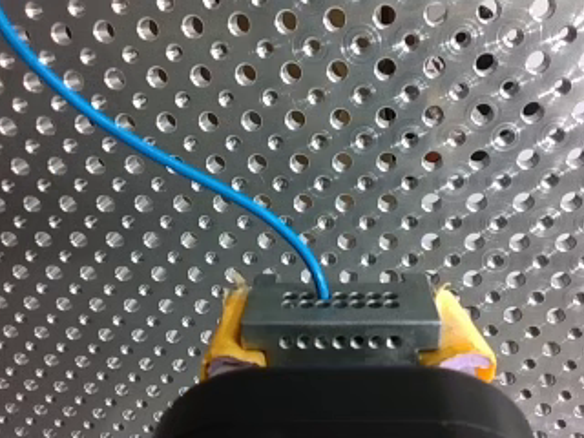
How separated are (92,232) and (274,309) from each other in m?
0.204

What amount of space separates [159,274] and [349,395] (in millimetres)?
236

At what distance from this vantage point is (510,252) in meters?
0.252

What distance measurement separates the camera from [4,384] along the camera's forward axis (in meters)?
0.359

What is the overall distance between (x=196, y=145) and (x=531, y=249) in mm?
164

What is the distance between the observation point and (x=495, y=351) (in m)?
0.276

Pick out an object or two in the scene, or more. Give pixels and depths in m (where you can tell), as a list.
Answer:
- connector (340, 316): 0.111 m
- blue cable (168, 165)

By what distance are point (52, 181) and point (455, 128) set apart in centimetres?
19.7

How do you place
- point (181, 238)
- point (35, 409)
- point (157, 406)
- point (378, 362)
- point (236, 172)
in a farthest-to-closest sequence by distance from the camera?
point (35, 409), point (157, 406), point (181, 238), point (236, 172), point (378, 362)

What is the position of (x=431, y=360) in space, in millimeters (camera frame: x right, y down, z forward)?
(29, 29, 111)

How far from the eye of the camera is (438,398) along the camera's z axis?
7.6 centimetres

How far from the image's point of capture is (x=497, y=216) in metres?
0.246

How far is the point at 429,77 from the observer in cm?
22.7

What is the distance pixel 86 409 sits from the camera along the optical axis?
351 millimetres

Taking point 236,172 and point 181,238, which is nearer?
point 236,172

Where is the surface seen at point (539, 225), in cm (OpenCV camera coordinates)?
(11.2, 0.3, 24.4)

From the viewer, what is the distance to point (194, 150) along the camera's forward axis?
262 millimetres

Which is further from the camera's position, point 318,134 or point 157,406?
point 157,406
